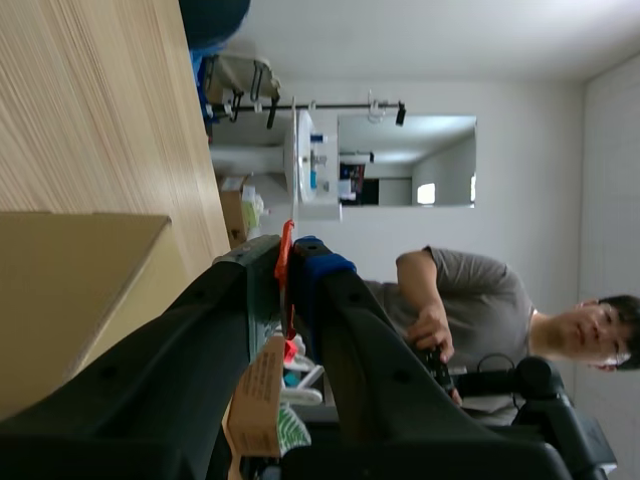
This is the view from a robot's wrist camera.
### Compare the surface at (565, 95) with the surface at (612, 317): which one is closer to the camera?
the surface at (612, 317)

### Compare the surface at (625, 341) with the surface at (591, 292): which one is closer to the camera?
the surface at (625, 341)

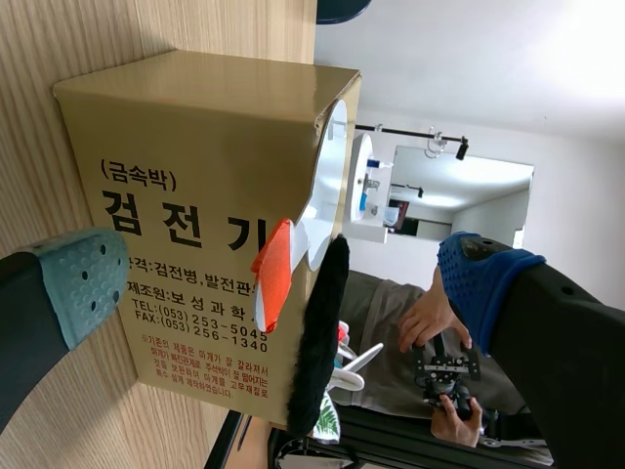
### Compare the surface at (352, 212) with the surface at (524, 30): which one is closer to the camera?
the surface at (524, 30)

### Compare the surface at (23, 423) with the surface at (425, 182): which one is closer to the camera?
the surface at (23, 423)

